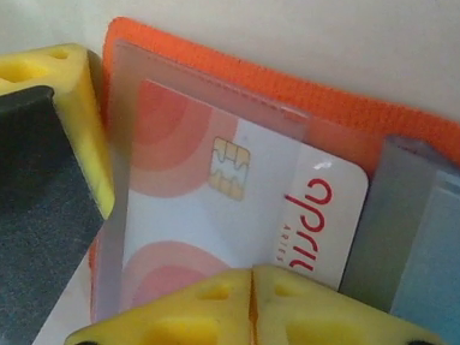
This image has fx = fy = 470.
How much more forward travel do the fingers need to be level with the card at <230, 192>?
1.6 centimetres
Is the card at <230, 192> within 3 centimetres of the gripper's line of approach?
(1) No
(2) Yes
(2) Yes
